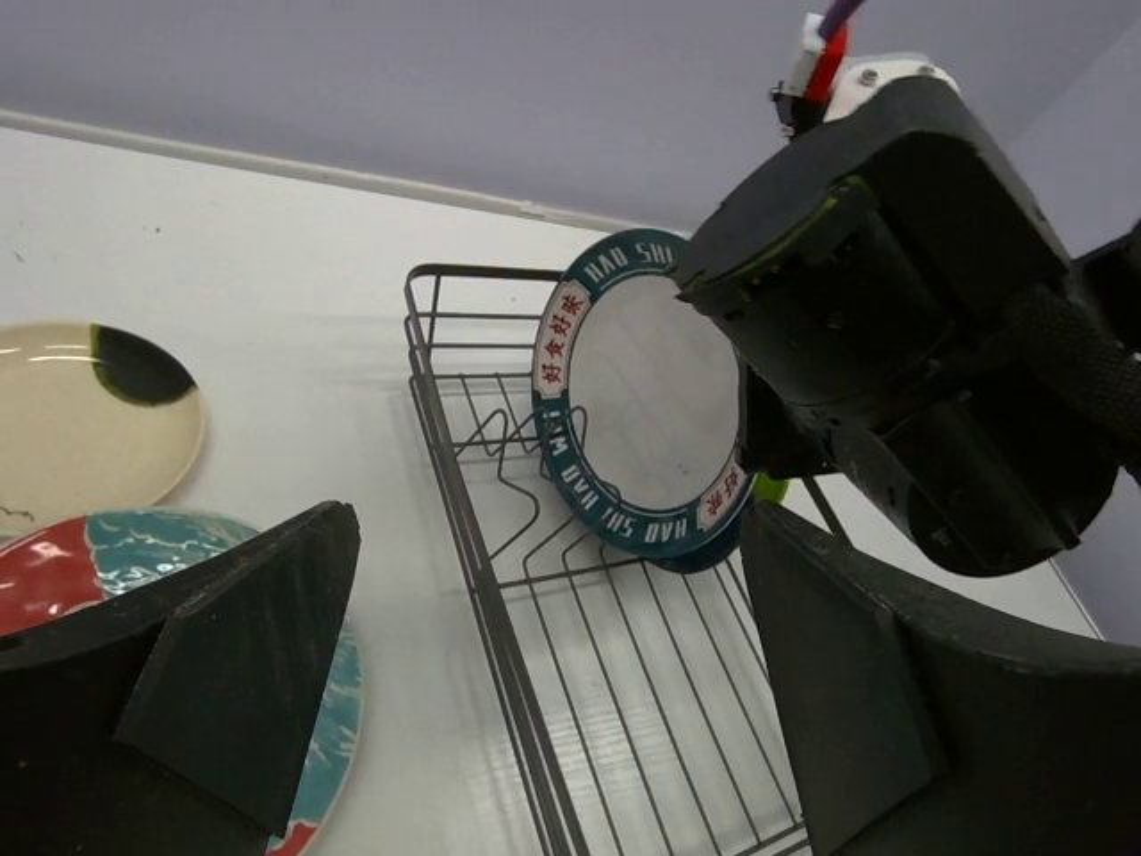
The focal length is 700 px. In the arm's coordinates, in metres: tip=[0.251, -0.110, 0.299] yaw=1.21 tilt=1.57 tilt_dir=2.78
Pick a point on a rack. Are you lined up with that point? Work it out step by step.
Rack: at (628, 664)
Going straight down, the gripper lands at: (353, 797)
Gap right in the picture ≈ 0.159 m
Gap up in the picture ≈ 0.091 m
Picture right, in the arm's axes = (cos(yaw), sin(yaw)) = (cos(1.21), sin(1.21)) = (0.353, 0.936)
Picture up, in the arm's axes = (-sin(yaw), cos(yaw)) = (-0.936, 0.353)
Move = gap right · picture right + gap up · picture up = 0.159 · (0.353, 0.936) + 0.091 · (-0.936, 0.353) = (-0.029, 0.181) m
Target = tip + move = (0.251, -0.110) + (-0.029, 0.181) = (0.222, 0.071) m
Distance to move = √((-0.029)² + 0.181²) = 0.183 m
Lined up (within 0.02 m)? 0.183 ≥ 0.02, so no
